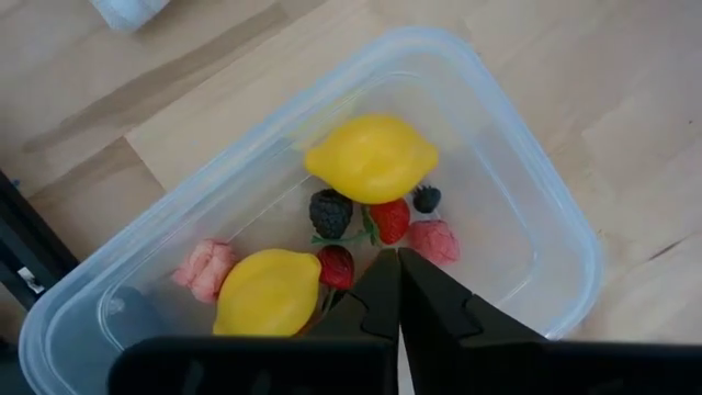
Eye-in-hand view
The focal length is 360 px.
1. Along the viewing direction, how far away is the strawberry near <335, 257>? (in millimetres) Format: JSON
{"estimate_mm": 184}
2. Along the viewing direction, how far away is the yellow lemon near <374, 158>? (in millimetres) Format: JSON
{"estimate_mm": 164}
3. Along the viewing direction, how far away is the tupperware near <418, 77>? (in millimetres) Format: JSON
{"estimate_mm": 200}
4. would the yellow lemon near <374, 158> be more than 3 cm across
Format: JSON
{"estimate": true}
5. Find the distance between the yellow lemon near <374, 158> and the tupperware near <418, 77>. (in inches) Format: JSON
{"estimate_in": 3}
